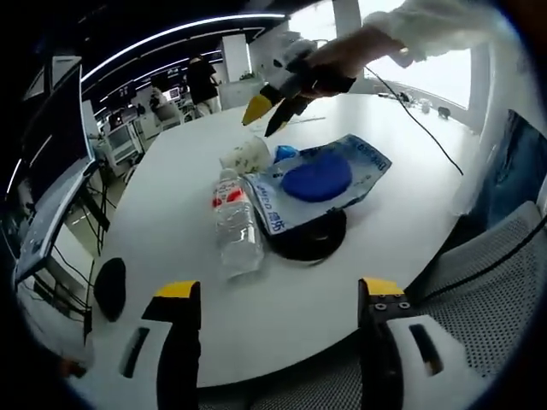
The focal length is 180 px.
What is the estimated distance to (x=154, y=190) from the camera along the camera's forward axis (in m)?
0.360

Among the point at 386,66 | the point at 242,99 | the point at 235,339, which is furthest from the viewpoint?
the point at 386,66

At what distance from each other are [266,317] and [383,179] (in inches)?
11.84

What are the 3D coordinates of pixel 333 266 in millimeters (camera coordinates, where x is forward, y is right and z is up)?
(190, 61, -72)

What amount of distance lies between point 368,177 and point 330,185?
0.061 m

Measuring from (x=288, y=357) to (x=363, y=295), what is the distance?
10.1cm

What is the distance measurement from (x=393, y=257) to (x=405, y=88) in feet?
8.820

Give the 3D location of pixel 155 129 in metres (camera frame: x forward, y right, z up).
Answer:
(3.644, -3.290, 1.935)

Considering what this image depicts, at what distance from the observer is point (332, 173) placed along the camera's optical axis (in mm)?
251

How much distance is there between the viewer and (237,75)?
4679 millimetres

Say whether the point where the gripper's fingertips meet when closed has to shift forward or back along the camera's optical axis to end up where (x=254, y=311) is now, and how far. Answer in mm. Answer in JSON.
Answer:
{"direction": "forward", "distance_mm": 35}

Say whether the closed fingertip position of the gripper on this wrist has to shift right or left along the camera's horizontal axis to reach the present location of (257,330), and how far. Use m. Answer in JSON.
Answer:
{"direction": "left", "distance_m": 0.019}

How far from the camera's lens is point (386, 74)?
1.797 metres

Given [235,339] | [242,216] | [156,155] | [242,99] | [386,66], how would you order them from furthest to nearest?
[386,66]
[242,99]
[156,155]
[242,216]
[235,339]

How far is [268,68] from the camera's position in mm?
4434

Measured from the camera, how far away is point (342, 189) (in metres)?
0.233

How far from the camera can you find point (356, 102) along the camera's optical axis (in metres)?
0.928

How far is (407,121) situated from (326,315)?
2.890 feet

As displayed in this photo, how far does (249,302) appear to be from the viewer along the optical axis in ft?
0.546

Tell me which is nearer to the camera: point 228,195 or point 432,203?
point 228,195

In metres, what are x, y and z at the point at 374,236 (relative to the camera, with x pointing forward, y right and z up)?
(0.212, 0.125, -0.044)

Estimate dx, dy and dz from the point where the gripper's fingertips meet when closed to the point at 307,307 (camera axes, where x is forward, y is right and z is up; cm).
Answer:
(3.3, 3.0, -5.5)

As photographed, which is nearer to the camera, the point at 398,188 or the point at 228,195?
the point at 228,195

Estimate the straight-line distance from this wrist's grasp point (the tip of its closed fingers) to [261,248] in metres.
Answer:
0.079

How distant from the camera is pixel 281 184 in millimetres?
258

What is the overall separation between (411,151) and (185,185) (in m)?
0.581

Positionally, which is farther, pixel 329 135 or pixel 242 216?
pixel 329 135
